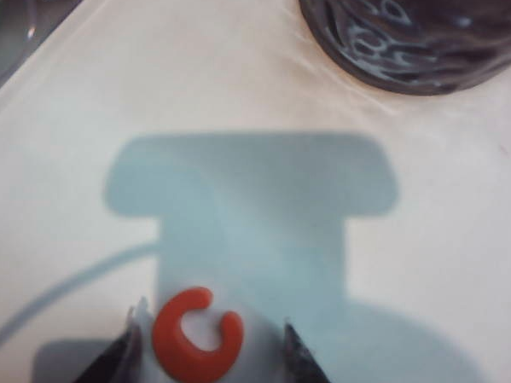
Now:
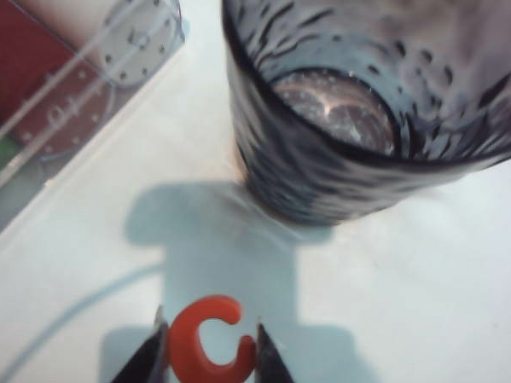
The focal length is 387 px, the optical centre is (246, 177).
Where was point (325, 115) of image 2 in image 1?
out of view
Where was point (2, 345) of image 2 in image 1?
out of view
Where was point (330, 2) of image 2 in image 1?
out of view
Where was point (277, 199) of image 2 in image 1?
[375, 31]
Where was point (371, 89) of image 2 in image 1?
out of view
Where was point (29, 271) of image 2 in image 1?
[25, 157]
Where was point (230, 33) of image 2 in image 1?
moved
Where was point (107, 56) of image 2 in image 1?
out of view
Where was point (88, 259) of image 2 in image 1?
[101, 142]
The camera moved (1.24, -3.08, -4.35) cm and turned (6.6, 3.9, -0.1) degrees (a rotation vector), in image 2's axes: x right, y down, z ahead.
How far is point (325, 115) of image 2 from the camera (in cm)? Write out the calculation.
Same point in image 1: out of view, so can't triangulate
Depth by eye ≈ 17.3 cm
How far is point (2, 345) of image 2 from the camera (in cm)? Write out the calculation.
Same point in image 1: out of view, so can't triangulate
Depth by eye ≈ 15.0 cm
